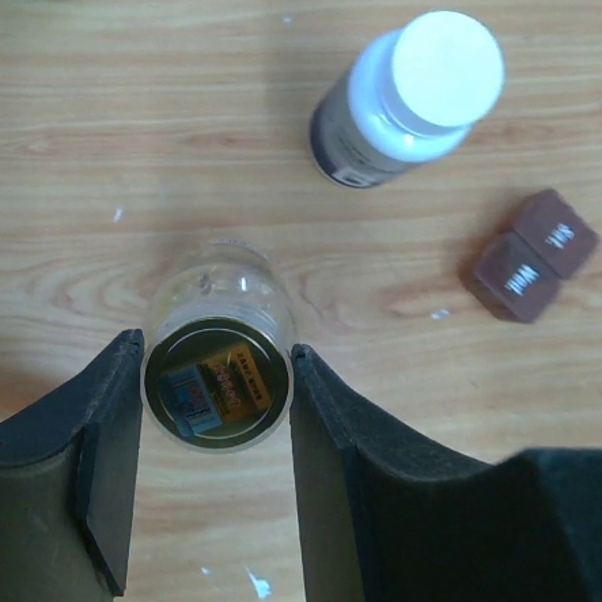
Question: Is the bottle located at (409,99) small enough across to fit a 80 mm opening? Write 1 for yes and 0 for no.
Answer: 1

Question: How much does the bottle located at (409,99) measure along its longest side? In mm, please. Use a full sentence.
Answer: In the real world, the longest dimension of the bottle located at (409,99) is about 90 mm.

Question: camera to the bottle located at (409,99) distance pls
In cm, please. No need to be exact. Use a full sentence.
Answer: The bottle located at (409,99) is at a depth of 17 cm.

